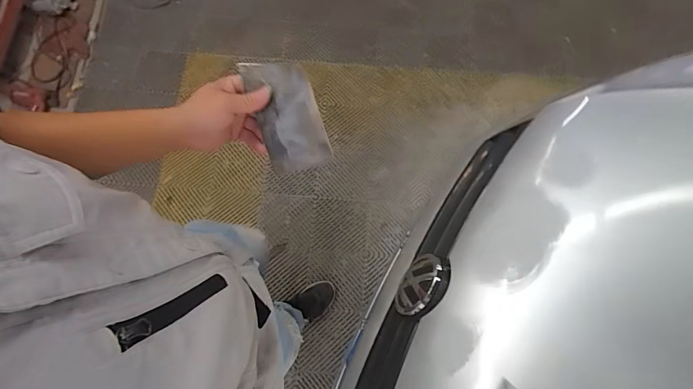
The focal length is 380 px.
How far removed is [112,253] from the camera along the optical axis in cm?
28.8

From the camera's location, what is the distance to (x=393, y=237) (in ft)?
4.716

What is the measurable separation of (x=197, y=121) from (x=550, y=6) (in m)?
1.739

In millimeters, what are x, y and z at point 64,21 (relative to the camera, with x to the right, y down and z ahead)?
(-1190, -731, 1624)

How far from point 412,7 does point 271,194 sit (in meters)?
1.082

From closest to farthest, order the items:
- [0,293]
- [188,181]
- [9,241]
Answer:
1. [0,293]
2. [9,241]
3. [188,181]

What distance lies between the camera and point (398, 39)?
5.896 feet

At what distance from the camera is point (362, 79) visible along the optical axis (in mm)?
1656

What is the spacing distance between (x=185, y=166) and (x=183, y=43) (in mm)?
583

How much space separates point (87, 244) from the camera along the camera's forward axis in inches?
10.69

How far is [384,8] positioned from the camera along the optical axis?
178.1 centimetres

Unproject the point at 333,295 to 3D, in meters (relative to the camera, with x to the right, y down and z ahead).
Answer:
(-0.047, 0.355, 1.348)

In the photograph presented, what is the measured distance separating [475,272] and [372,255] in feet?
2.504

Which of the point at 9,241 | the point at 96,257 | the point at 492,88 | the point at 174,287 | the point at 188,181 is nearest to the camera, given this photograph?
the point at 9,241

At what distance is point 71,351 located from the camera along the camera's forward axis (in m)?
0.210

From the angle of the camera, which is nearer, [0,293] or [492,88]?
[0,293]

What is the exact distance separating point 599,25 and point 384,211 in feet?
3.881

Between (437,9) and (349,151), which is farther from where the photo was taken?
(437,9)

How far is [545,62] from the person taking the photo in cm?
168.9

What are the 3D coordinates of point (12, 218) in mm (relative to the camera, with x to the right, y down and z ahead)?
(-195, 14, 224)

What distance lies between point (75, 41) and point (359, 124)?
1.258m

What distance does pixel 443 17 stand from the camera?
1.739m
